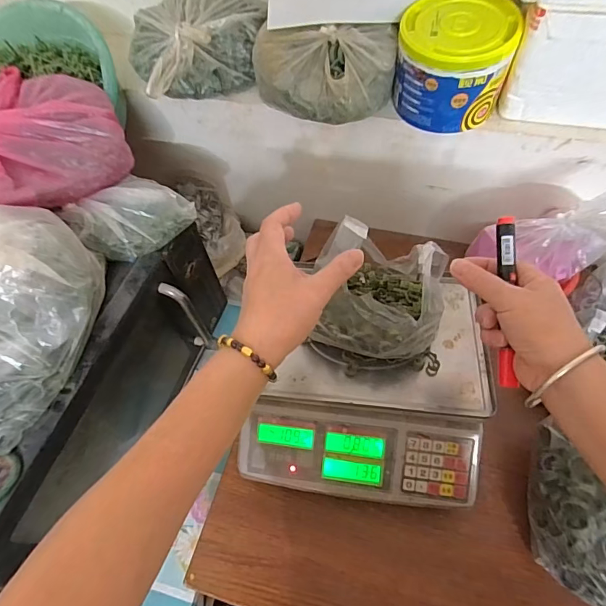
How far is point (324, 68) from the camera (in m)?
0.499
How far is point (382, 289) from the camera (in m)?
0.386
